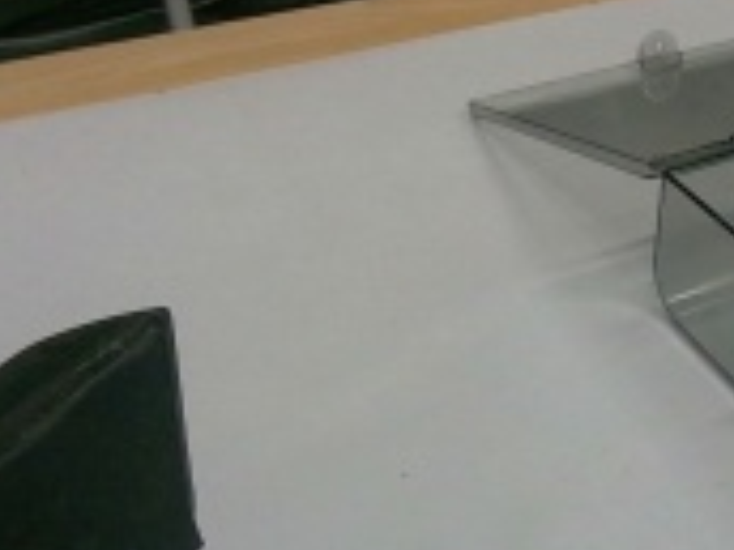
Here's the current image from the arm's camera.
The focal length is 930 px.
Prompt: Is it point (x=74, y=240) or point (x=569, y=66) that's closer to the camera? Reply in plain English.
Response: Closer: point (x=74, y=240)

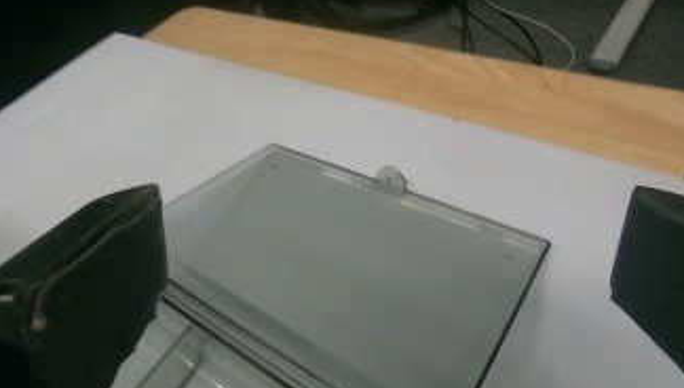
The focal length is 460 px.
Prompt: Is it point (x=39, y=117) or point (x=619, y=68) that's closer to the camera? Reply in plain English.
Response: Closer: point (x=39, y=117)

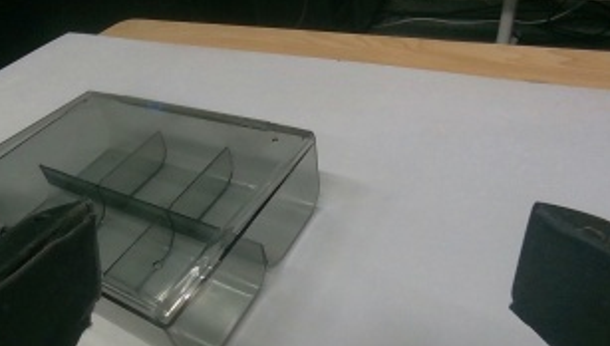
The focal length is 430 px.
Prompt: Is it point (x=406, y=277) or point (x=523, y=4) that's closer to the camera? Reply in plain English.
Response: Closer: point (x=406, y=277)

